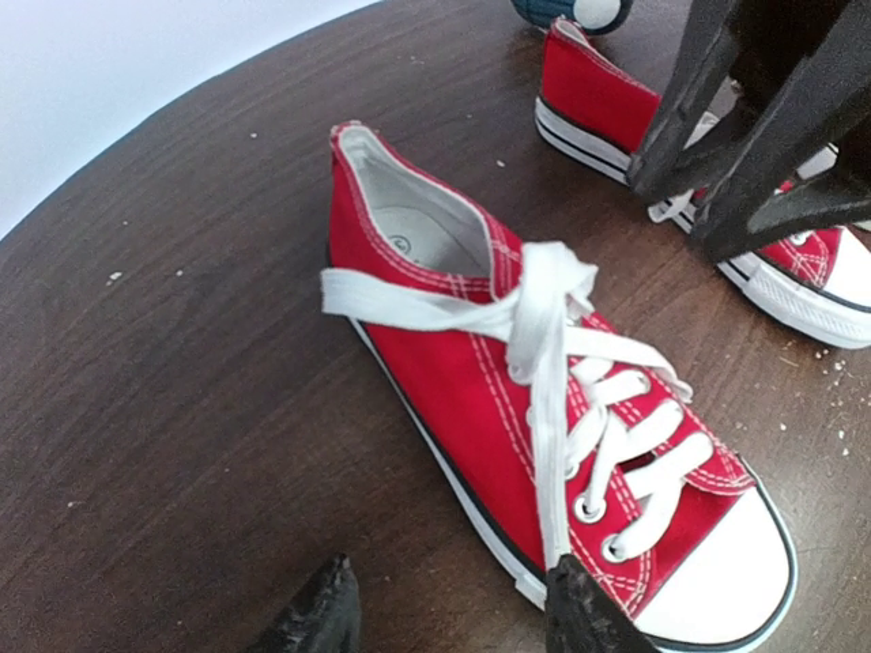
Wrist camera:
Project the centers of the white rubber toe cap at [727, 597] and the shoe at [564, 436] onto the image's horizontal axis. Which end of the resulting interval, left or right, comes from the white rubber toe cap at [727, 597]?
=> Right
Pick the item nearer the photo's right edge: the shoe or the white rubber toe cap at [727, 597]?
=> The white rubber toe cap
